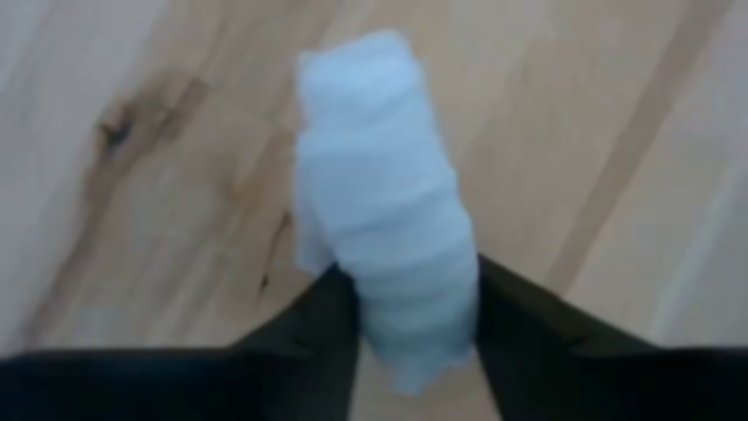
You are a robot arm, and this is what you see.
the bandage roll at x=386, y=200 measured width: 1.6 in.
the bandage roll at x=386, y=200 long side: 3.1 in.
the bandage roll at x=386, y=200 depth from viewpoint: 3.0 in.
